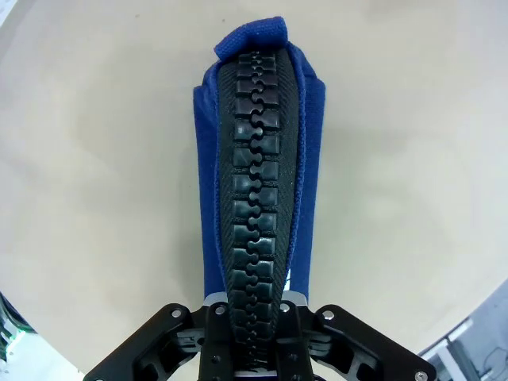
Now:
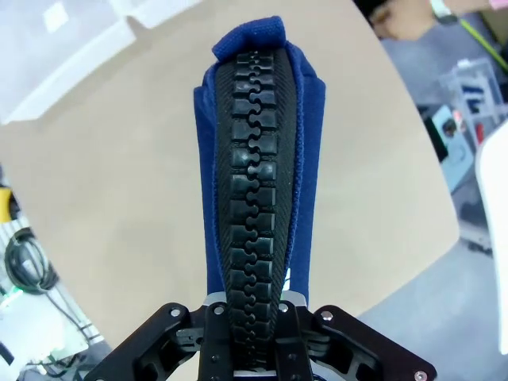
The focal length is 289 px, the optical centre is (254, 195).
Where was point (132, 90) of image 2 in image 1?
[30, 48]
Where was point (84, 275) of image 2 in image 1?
[55, 325]
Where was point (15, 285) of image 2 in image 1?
[16, 326]
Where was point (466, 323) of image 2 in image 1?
out of view
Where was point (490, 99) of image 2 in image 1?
out of view
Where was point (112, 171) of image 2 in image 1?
[33, 181]
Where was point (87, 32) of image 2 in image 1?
out of view
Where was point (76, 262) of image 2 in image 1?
[41, 310]
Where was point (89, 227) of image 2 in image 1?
[35, 266]
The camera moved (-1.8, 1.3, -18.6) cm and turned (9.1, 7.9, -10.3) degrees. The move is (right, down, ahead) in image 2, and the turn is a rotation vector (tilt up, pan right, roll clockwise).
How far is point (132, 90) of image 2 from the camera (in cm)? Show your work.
In image 1: (30, 48)
Lens distortion: too large to triangulate
Depth ≈ 33.9 cm
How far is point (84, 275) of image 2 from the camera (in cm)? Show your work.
In image 1: (55, 325)
Lens distortion: too large to triangulate
Depth ≈ 37.2 cm
